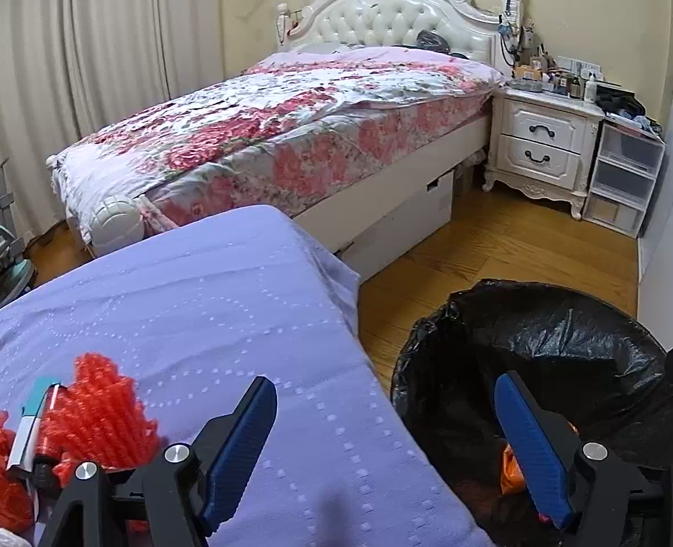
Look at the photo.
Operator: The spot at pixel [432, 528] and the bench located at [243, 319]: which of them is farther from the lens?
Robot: bench located at [243, 319]
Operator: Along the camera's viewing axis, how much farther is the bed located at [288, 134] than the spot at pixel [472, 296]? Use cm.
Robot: 39.4
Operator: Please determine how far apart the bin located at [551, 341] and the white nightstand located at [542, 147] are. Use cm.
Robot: 144.7
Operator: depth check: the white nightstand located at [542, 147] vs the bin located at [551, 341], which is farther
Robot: white nightstand
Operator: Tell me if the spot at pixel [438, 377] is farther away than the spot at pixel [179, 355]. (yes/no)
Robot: Yes.
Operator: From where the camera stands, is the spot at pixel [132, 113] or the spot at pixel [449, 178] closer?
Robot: spot at pixel [449, 178]
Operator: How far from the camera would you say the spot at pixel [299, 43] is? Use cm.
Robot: 233.6
